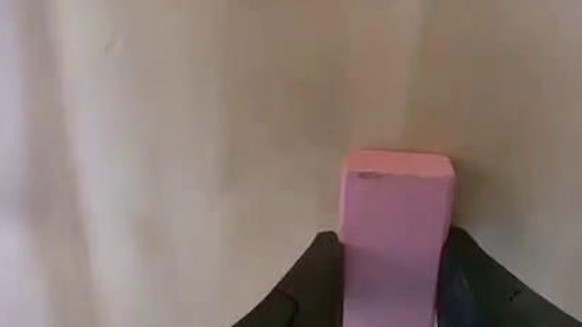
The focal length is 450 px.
farther-by the point at <172, 315> vs the point at <351, 208> = 6.1 cm
the point at <136, 213> distance from viewpoint = 14.7 cm
extra camera distance the point at <80, 37> compared to the point at <444, 46> = 2.9 cm
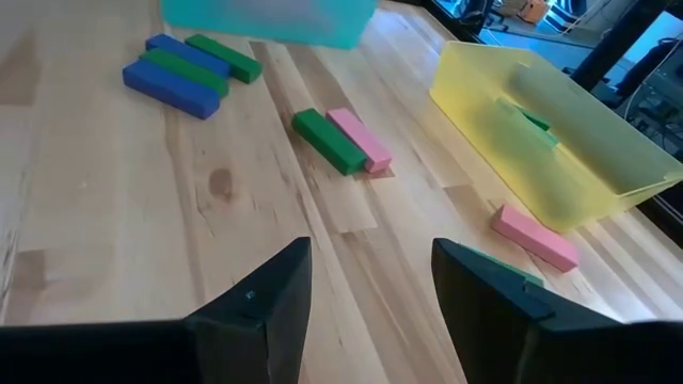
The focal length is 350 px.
farther-by the point at <335, 48> vs the point at <242, 300> = 39.5 cm
the point at <163, 195> distance from viewpoint = 23.4 cm
extra camera distance the point at <476, 208> compared to the point at <289, 212> = 7.0 cm
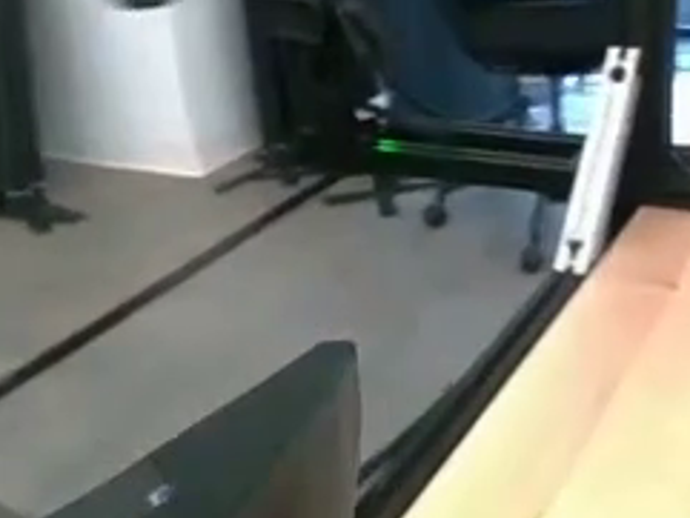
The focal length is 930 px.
the point at <279, 364> distance from viewpoint = 208.6 cm
extra camera distance the point at <428, 10> compared to the point at <485, 479> = 212.6 cm
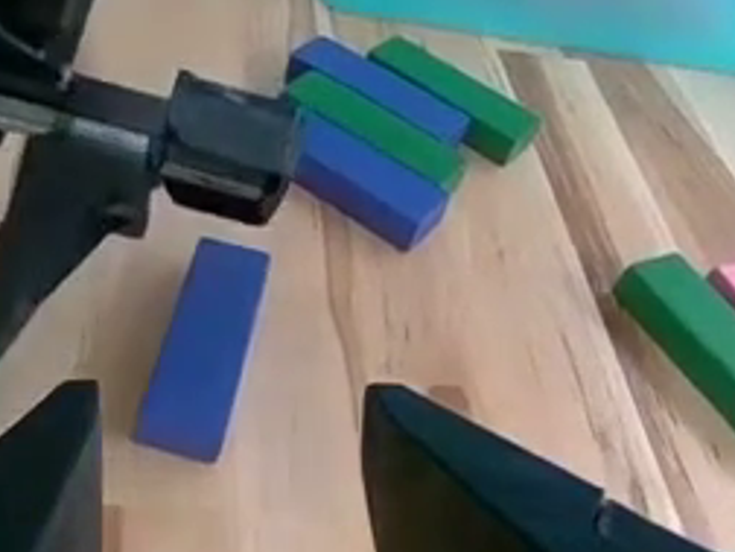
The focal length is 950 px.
the point at <48, 287> distance from viewpoint = 22.7 cm
extra camera distance the point at <298, 7> compared to the point at <100, 150> = 24.3 cm
